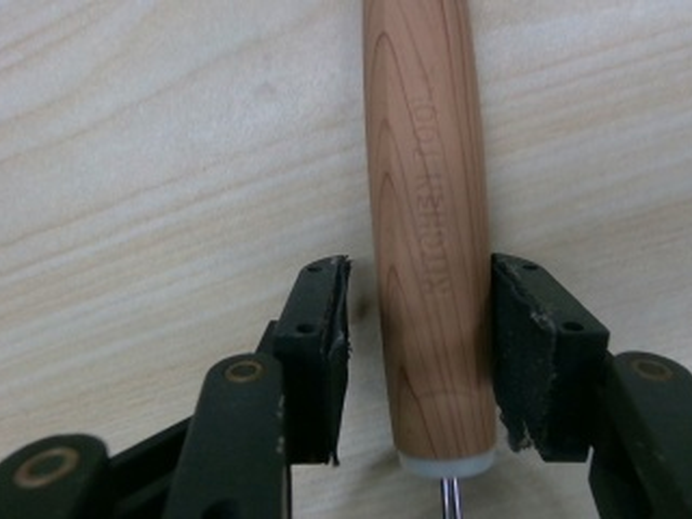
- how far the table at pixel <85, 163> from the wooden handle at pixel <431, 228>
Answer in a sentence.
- It's about 3.7 inches.
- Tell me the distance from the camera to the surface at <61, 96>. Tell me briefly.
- 4.9 inches, roughly.
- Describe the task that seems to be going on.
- The gripper seems to be grasping or releasing a kitchen tool on a wooden surface.
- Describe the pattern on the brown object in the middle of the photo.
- It has a wood-grain pattern of darker lines, with lettering pressed into it.
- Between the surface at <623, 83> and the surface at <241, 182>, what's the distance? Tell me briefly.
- Estimated: 3.8 inches.
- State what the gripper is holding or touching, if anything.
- The right finger appears to be touching a brown wood-grain handle, while there is a gap between the handle and the left finger.
